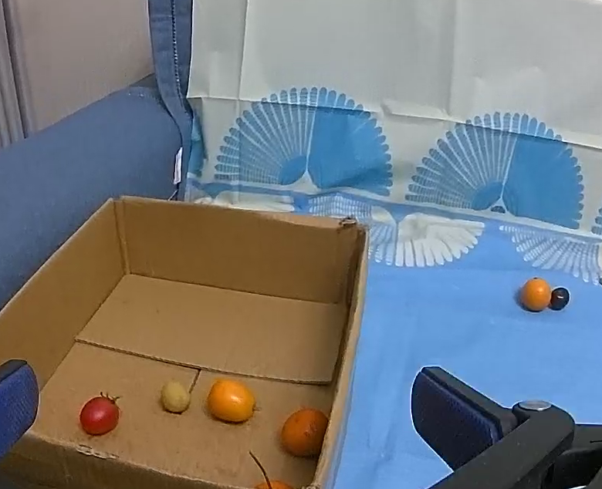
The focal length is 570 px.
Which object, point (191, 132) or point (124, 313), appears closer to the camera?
point (124, 313)

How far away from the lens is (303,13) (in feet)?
2.661

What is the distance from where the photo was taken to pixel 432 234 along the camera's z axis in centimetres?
81.4

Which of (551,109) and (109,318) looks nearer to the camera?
(109,318)

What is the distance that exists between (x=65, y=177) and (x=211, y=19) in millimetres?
365

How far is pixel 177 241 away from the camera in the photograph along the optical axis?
2.090ft

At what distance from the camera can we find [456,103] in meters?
0.804

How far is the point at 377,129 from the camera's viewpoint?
83.6cm

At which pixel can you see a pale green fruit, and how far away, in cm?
[176, 397], 48.6 cm

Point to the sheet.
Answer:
[577,409]

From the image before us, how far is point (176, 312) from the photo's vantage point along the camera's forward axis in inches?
24.17

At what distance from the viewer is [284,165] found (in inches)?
34.75

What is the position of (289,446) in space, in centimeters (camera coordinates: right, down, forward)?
(-0.7, 16.0, 44.1)

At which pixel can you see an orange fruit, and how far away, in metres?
(536, 295), 0.659 metres

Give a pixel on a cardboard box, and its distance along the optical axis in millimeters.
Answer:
(170, 478), 312 millimeters

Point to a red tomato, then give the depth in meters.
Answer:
(99, 413), 0.449 meters

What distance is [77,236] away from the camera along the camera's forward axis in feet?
1.804

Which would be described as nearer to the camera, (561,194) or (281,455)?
(281,455)

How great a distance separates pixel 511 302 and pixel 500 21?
0.395 m

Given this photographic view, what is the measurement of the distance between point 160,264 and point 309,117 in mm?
339

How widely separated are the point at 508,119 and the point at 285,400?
0.534m

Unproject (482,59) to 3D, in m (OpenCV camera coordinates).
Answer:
(0.268, -0.264, 0.778)
